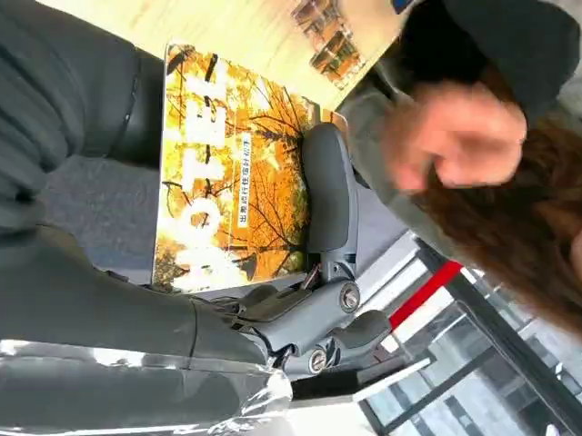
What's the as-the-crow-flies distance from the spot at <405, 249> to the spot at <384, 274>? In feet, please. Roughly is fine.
1 foot
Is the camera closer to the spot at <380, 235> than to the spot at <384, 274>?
yes
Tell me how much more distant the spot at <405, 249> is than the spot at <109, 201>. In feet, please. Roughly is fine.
7 feet
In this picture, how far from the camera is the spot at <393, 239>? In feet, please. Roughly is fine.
11 feet
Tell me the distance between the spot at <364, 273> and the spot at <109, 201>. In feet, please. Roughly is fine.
8 feet
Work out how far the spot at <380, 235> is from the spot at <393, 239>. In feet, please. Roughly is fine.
1 foot
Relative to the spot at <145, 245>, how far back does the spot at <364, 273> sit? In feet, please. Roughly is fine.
6 feet
